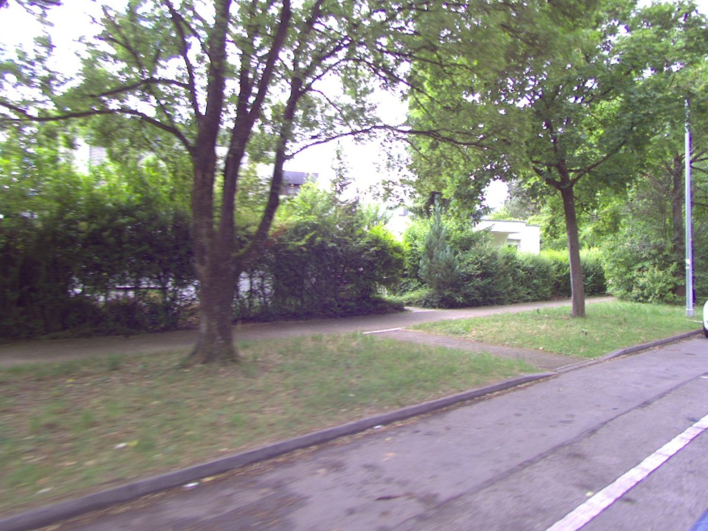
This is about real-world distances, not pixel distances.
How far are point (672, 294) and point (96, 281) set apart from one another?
1760 cm

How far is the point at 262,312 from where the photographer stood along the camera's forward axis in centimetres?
1209

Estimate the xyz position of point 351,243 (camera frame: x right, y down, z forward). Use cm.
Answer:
(-8, -61, 1407)

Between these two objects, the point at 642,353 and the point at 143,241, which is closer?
the point at 642,353

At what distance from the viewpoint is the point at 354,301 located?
548 inches

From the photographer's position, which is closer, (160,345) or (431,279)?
(160,345)

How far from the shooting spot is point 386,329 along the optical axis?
1123cm

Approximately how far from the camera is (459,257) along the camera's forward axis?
1866 cm

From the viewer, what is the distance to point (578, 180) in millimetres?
14011

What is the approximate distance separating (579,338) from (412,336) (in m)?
3.08

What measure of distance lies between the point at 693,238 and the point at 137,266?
57.0 feet

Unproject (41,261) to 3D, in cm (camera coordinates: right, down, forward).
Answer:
(-573, -7, 876)

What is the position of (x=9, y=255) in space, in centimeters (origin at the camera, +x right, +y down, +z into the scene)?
(-690, -19, 952)

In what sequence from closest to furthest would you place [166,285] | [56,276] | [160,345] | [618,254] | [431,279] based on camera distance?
[160,345] < [56,276] < [166,285] < [431,279] < [618,254]

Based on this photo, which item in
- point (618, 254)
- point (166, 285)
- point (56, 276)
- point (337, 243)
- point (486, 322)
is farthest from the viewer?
point (618, 254)

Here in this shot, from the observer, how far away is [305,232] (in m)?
12.8

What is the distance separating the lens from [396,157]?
9.35 meters

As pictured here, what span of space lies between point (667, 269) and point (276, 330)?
1430 cm

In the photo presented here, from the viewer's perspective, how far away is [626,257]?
18.4 m

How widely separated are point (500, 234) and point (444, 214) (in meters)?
13.5

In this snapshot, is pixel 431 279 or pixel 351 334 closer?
pixel 351 334

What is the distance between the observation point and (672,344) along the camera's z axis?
9861 mm

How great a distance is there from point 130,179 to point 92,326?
2.95m
